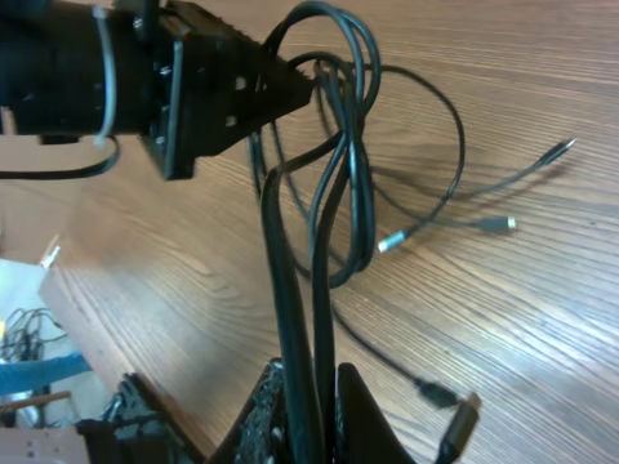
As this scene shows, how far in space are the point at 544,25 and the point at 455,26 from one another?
0.330 feet

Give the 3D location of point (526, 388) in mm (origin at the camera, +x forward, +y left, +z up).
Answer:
(365, -194, -140)

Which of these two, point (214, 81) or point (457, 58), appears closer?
point (214, 81)

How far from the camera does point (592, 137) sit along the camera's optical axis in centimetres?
38.4

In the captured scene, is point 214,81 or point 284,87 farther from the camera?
point 284,87

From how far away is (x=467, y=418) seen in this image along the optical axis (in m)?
0.377

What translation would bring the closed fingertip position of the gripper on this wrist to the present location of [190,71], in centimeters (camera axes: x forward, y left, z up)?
(8.3, 5.4, 10.2)

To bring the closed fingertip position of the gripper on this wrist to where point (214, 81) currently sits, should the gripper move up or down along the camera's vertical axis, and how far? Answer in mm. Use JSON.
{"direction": "up", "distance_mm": 103}

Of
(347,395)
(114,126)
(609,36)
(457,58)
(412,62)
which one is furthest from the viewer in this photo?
(412,62)

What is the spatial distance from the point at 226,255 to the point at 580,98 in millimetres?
476

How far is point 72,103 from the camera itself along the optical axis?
0.574 ft

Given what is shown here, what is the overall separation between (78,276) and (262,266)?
0.471m

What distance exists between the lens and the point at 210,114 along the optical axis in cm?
20.7

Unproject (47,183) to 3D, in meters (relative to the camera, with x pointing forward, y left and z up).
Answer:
(0.851, 0.524, 0.097)

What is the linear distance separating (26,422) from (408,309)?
220.1cm

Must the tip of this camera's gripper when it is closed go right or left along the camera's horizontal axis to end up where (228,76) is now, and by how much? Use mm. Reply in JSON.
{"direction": "left", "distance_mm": 42}

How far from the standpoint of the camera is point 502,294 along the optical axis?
1.295 feet

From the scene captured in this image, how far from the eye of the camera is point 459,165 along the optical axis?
45.1cm

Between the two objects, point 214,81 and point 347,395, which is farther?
point 214,81

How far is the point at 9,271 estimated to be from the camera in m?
2.844

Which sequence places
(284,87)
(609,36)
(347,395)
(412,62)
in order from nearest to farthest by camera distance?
1. (347,395)
2. (284,87)
3. (609,36)
4. (412,62)

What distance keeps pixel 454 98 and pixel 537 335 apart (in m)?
0.272

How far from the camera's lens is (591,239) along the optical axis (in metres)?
0.364

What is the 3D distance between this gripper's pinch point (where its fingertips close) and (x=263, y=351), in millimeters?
462

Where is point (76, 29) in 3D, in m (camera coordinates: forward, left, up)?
(0.171, 0.094, 0.082)

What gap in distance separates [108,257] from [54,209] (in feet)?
0.660

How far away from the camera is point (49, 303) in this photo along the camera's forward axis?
86.9 centimetres
